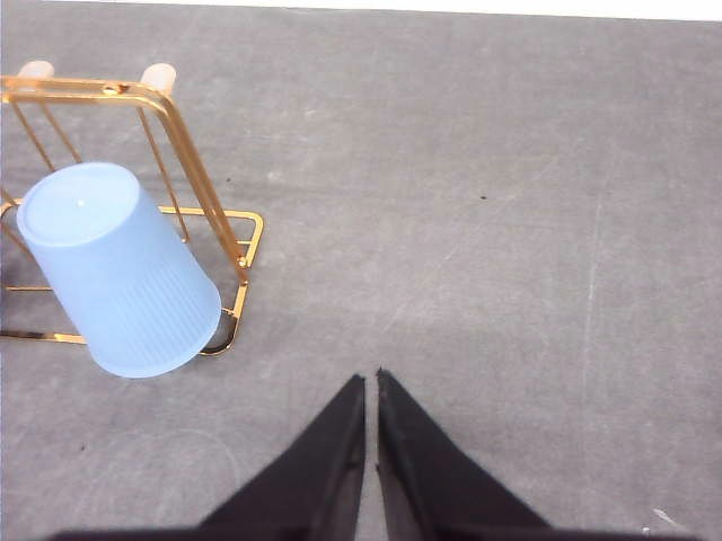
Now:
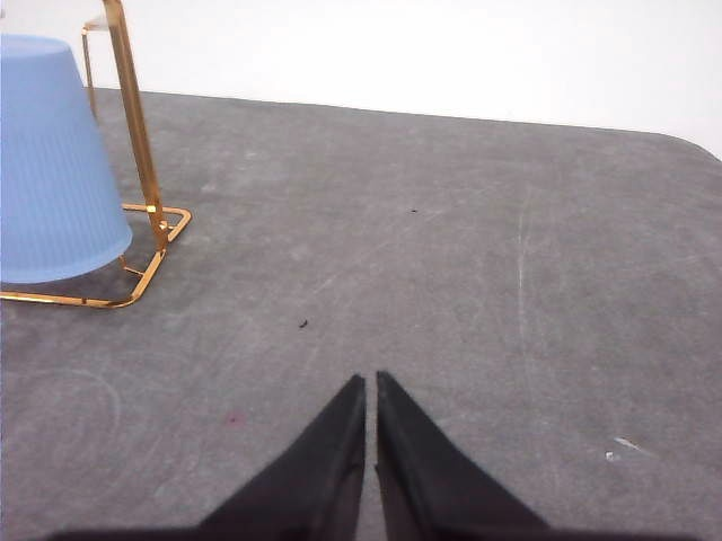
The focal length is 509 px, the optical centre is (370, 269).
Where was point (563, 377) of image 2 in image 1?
[617, 435]
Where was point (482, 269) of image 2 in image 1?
[551, 288]
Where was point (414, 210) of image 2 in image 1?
[484, 196]
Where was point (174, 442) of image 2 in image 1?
hidden
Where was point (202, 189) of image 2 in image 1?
[268, 178]
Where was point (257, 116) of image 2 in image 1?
[311, 40]
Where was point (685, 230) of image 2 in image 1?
out of view
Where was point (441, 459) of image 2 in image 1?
on the gripper
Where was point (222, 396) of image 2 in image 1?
hidden
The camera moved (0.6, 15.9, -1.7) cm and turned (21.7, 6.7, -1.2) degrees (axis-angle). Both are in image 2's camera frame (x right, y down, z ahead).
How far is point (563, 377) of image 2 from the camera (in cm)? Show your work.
Same point in image 1: (617, 435)
Lens distortion: small
Corrected for the turn = (617, 435) rotated by (-21.7, -6.7, 1.2) degrees = (587, 680)
Shift in y = 680 - 377 = 303 px
Pixels from centre = 680 - 269 = 411 px
Depth = (focal length * move down - pixels from centre * move ahead) / shift = (509 * 15.9 - 411 * (-1.7)) / 303 = (8093.1 - (-698.7)) / 303 = 8791.8 / 303 = 29.0 cm
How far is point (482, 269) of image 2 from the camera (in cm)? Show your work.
Same point in image 1: (551, 288)
Lens distortion: small
Corrected for the turn = (551, 288) rotated by (-21.7, -6.7, 1.2) degrees = (496, 493)
Shift in y = 493 - 269 = 224 px
Pixels from centre = 493 - 269 = 224 px
Depth = (focal length * move down - pixels from centre * move ahead) / shift = (509 * 15.9 - 224 * (-1.7)) / 224 = (8093.1 - (-380.8)) / 224 = 8473.9 / 224 = 37.8 cm
